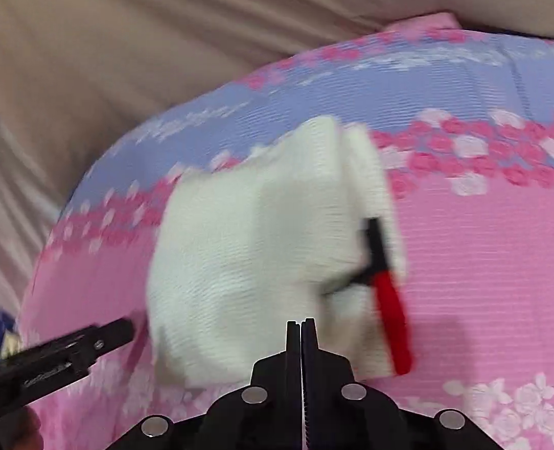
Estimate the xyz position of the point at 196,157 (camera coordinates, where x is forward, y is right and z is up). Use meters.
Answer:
(0.498, -0.132, 0.111)

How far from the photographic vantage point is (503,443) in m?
0.132

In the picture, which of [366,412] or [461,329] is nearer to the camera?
[366,412]

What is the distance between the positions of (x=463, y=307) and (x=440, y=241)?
0.066 meters

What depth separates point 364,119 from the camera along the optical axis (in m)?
0.385

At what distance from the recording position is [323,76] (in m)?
0.479

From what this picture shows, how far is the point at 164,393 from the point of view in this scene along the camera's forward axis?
0.896ft

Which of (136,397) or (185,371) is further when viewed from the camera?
(136,397)

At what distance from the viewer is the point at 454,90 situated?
1.137 ft

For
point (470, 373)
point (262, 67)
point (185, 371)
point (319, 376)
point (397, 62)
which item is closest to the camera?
point (319, 376)

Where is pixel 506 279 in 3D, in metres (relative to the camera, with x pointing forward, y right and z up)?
(0.202, 0.184, -0.040)

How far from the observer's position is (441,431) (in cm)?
5.6

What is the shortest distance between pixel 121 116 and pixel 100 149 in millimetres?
142

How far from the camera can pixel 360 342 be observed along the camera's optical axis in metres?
0.211

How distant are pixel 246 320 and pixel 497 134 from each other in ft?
1.086

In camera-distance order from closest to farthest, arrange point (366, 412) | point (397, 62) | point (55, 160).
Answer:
point (366, 412)
point (397, 62)
point (55, 160)

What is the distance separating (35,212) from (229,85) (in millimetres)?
652

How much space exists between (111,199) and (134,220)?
14.5 cm

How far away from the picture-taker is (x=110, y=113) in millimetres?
668

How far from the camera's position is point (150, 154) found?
59.0 cm

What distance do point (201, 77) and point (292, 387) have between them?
0.652 metres

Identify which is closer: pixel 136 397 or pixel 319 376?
pixel 319 376

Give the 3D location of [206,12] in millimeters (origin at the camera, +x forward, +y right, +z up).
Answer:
(470, -132, 389)
